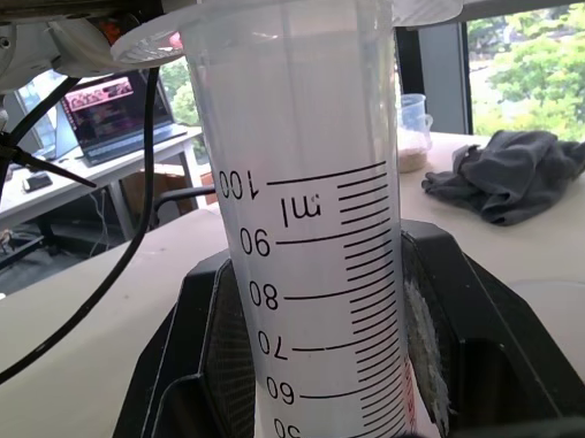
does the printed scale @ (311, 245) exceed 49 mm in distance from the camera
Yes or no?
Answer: Yes
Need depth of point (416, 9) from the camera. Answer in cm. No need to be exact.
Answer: 9 cm
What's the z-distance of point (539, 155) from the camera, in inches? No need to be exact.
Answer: 19 in
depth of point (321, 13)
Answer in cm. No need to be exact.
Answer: 7 cm
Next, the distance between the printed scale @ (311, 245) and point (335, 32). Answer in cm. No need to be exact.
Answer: 3 cm
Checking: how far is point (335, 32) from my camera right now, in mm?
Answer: 70 mm
